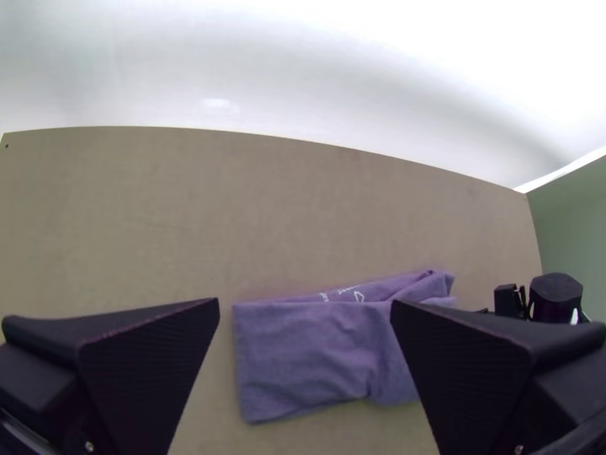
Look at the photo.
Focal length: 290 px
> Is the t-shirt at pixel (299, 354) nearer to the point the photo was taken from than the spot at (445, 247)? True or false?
true
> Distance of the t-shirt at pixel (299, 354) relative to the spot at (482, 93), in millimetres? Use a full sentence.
The 3D distance between the spot at (482, 93) and the t-shirt at pixel (299, 354) comes to 527 millimetres.
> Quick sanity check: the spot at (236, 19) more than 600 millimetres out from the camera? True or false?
false
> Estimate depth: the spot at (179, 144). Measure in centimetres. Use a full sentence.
The spot at (179, 144) sits 36.4 centimetres from the camera.
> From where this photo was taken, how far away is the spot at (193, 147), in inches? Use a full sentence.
The estimated depth of the spot at (193, 147) from the camera is 14.5 inches.
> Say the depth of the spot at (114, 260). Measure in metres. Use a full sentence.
Along the camera's viewing axis, the spot at (114, 260) is 0.294 metres out.
